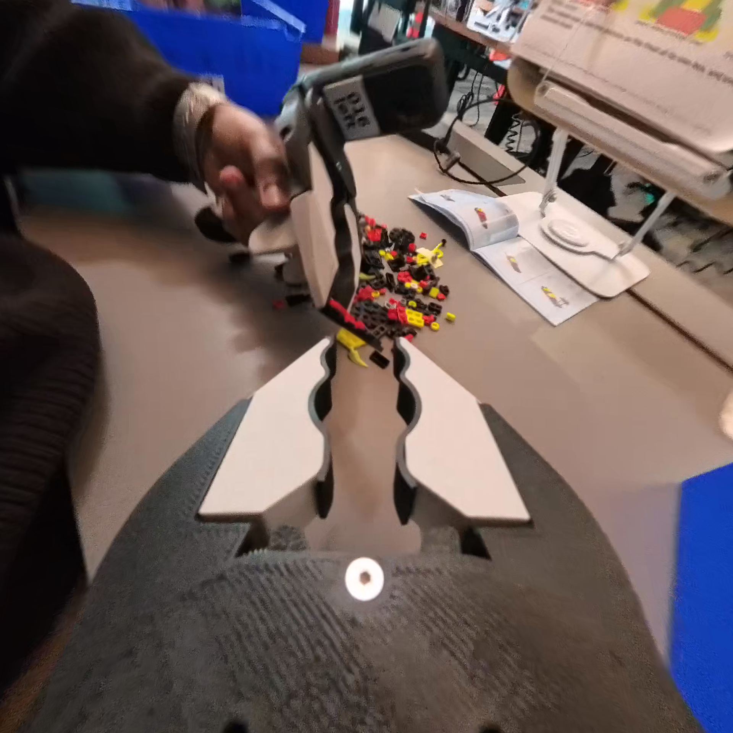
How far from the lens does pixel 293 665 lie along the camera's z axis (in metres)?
0.041

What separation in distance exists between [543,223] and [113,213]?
1.747 feet

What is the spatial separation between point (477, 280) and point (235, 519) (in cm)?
35.6

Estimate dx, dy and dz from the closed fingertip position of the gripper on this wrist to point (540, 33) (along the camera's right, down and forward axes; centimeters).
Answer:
(19.3, -35.4, 18.8)

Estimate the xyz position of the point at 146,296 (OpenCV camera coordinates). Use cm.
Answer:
(-17.3, -5.5, 24.3)

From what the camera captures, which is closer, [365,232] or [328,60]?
[365,232]

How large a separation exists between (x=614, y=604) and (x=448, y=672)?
0.031 m

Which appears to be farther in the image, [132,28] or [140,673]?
[132,28]

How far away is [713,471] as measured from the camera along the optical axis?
0.231 meters

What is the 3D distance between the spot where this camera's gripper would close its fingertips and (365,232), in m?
0.246

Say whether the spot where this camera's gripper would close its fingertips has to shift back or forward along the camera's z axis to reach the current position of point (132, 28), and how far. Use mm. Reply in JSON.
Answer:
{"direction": "forward", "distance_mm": 79}

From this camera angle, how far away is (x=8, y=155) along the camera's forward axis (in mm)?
249

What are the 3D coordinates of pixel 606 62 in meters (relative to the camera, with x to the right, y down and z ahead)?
(0.240, -0.304, 0.308)

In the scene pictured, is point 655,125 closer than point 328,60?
Yes

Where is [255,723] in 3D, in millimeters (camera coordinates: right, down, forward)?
(-13, 43, 37)

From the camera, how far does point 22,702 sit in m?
0.143

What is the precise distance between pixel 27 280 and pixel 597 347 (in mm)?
475

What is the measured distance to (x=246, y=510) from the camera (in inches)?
2.50

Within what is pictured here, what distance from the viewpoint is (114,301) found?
233mm

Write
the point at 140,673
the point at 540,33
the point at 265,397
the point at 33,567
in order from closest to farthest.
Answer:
the point at 140,673
the point at 265,397
the point at 33,567
the point at 540,33

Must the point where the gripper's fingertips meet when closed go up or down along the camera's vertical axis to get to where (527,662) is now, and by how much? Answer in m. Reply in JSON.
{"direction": "down", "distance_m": 0.054}

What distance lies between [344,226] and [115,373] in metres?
0.183

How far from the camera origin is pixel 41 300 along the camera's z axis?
16.0cm

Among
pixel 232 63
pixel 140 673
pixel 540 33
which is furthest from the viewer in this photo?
pixel 232 63

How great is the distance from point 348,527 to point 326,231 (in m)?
0.173

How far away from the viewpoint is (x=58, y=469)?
16.7cm

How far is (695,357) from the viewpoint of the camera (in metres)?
0.359
